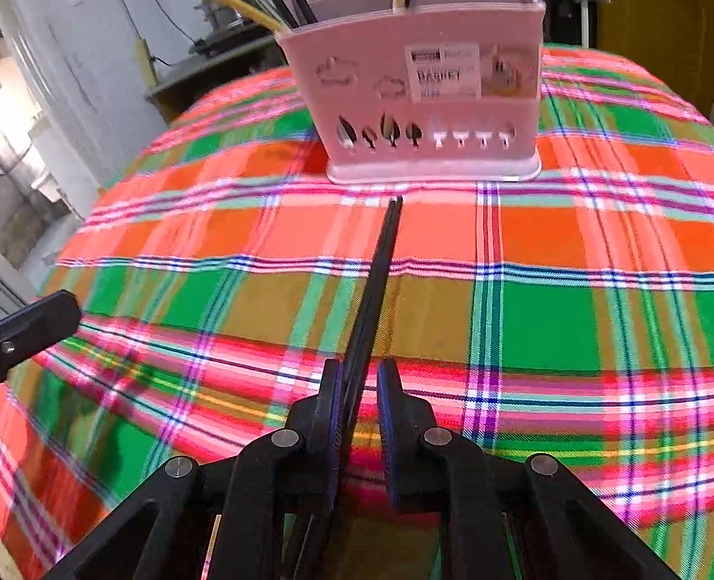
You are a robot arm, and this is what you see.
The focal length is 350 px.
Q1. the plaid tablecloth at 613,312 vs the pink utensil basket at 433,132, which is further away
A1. the pink utensil basket

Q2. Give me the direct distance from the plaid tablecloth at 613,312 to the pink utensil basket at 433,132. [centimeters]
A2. 14.1 centimeters

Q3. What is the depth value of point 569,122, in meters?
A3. 0.210 meters

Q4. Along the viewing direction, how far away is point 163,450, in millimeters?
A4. 141 millimeters

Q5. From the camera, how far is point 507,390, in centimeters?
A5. 12.3 centimeters

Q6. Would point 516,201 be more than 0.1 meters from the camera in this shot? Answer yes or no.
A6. yes

